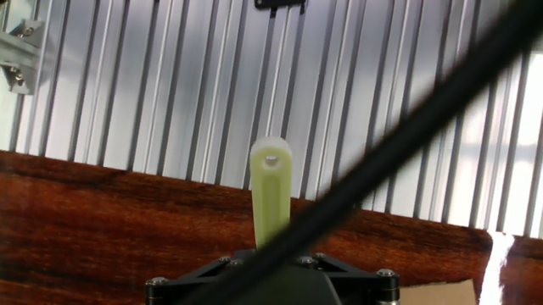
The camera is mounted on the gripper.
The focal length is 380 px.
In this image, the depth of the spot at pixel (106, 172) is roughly 52 centimetres.
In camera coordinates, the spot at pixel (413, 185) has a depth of 53 centimetres.
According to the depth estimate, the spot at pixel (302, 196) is 53 centimetres from the camera.
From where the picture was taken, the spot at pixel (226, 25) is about 52 centimetres away.
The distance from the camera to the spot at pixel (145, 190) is 52 centimetres.
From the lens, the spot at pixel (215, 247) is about 52 centimetres away.
